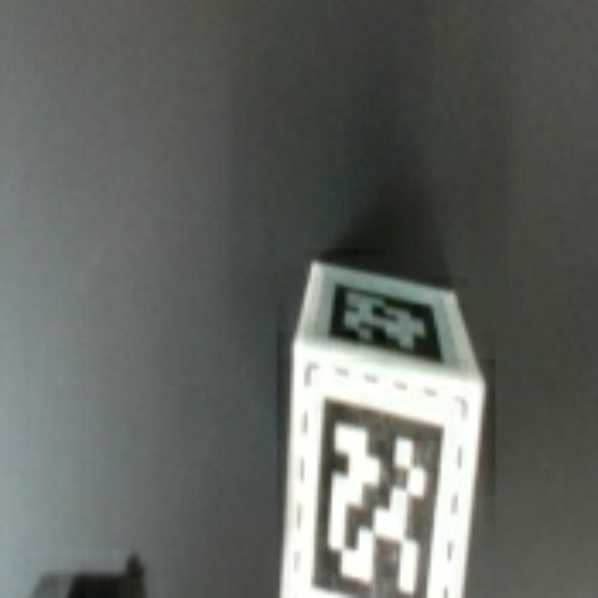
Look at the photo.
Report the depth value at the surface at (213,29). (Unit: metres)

0.111

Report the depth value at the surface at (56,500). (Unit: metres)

0.130

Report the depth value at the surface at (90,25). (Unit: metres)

0.114

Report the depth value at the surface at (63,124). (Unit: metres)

0.117

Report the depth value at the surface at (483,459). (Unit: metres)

0.117

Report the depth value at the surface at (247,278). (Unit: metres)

0.117

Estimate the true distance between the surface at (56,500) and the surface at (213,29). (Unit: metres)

0.072

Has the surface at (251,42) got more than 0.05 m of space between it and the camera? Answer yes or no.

yes

